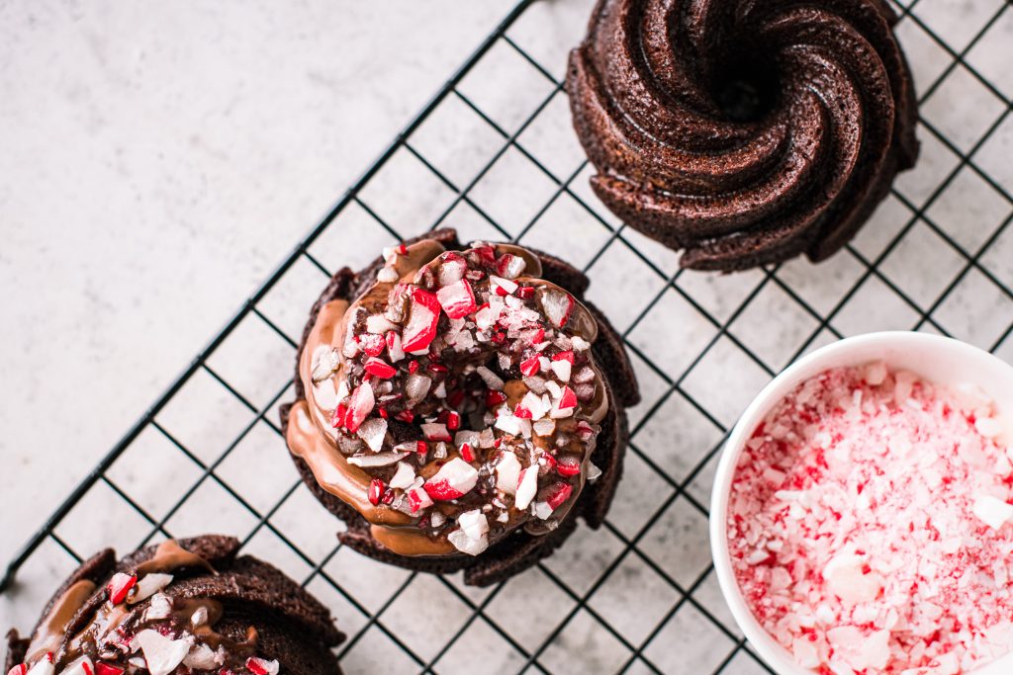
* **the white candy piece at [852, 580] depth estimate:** 15.7 inches.
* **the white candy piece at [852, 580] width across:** 0.5 inches.
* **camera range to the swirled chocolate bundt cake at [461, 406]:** 15.8 inches.
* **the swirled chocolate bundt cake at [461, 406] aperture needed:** 3.7 inches.
